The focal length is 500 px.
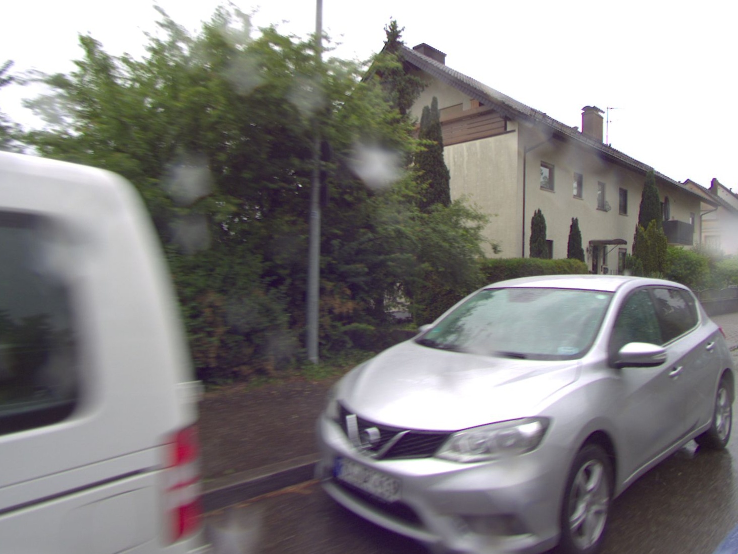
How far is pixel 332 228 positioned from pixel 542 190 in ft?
44.1

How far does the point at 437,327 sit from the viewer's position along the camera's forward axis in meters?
4.17

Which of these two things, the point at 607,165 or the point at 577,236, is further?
the point at 607,165

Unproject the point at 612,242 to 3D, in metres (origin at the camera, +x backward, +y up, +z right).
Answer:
(-23.79, 1.56, 11.42)

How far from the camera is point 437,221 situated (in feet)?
30.8

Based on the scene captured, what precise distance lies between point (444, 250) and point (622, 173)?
1969 cm

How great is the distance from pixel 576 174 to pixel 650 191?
5098 millimetres

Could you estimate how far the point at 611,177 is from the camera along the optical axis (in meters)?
23.7

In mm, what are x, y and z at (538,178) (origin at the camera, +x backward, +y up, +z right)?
(-18609, 3491, 6243)

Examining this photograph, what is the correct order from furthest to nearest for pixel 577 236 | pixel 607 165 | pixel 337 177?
pixel 607 165 → pixel 577 236 → pixel 337 177

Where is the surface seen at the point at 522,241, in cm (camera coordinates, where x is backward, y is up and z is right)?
(-1769, 120, 539)

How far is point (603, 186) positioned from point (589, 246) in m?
3.49

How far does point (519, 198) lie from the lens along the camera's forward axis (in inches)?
690

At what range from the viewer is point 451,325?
13.9 ft

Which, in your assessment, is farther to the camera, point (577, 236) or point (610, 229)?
point (610, 229)

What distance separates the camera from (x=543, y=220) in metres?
17.1

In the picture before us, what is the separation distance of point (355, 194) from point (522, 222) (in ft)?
35.9

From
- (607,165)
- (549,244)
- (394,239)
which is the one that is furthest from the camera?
(607,165)

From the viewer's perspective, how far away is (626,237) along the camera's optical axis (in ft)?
73.2

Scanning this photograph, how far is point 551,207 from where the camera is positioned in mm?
19386

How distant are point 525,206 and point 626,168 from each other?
10.4 meters

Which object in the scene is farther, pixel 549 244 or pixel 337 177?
pixel 549 244

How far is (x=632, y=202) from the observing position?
25.7 metres
